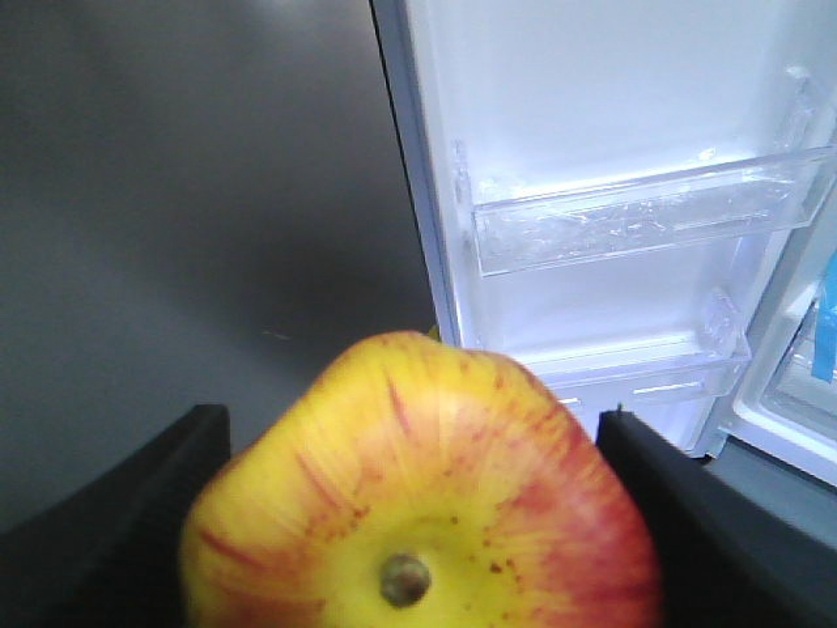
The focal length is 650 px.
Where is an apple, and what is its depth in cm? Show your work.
Position in the image: (425, 491)
Edge pixels: (215, 479), (617, 479)
Size in the image = 617 - 215 = 402 px
Real size ~ 5.7 cm
Distance = focal length * real size / size in the image = 650 * 5.7 / 402 = 9.2 cm
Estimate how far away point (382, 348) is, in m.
0.100
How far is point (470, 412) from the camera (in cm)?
9.0
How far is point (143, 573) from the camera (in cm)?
8.0
